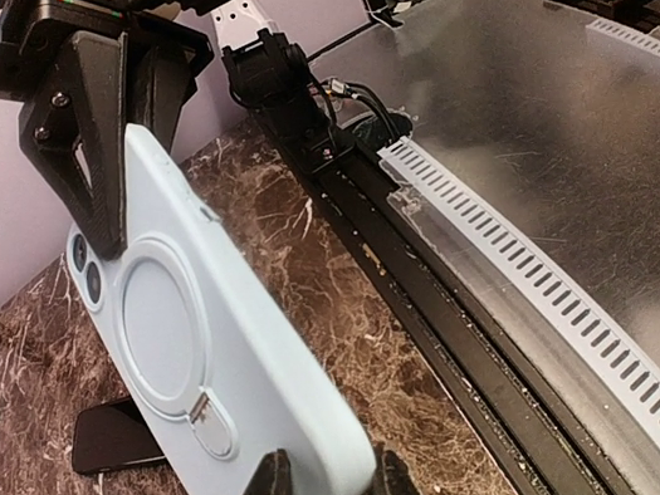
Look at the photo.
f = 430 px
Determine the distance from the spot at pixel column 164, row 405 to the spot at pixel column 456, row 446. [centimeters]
Approx. 21.1 centimeters
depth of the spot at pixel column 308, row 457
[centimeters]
Approx. 8.2 centimeters
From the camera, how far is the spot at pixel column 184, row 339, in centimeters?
Approx. 11.7 centimeters
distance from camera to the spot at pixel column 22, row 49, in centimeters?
Approx. 11.8 centimeters
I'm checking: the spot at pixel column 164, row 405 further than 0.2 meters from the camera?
Nope
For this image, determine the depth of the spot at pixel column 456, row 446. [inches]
Approx. 10.2 inches
